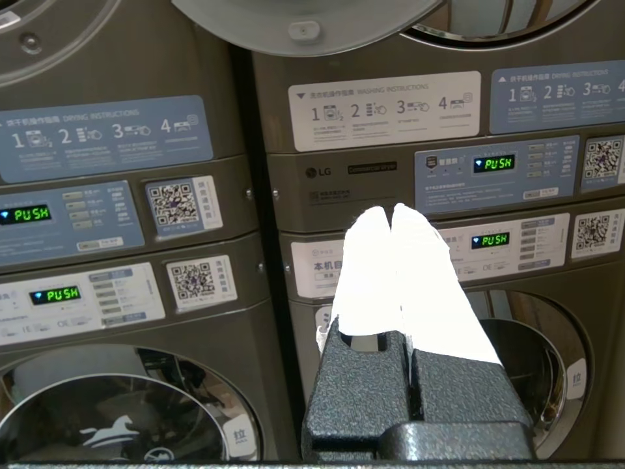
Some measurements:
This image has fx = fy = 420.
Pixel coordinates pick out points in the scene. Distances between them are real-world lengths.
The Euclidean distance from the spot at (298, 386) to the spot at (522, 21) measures 76.0 centimetres.
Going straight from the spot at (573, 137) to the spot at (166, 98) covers 63.2 centimetres.
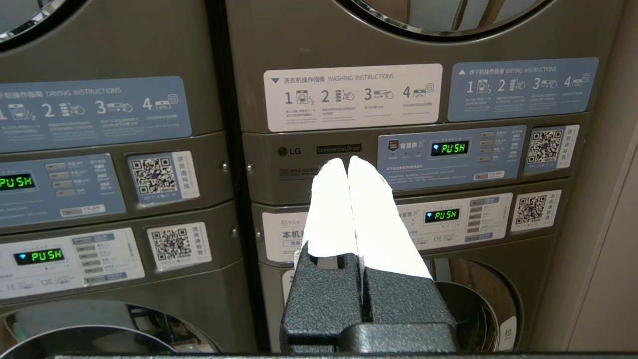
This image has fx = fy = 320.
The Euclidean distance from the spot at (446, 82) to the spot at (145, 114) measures 48.1 centimetres.
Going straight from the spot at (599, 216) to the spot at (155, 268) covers 94.0 centimetres.
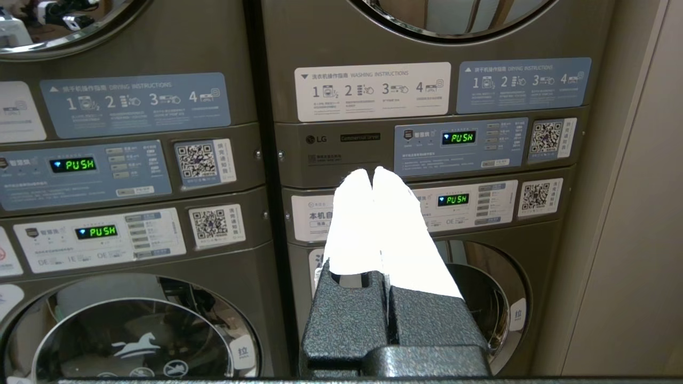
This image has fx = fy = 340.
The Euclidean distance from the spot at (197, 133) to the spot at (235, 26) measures 19.8 centimetres.
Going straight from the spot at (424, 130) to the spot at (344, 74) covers 18.6 centimetres.
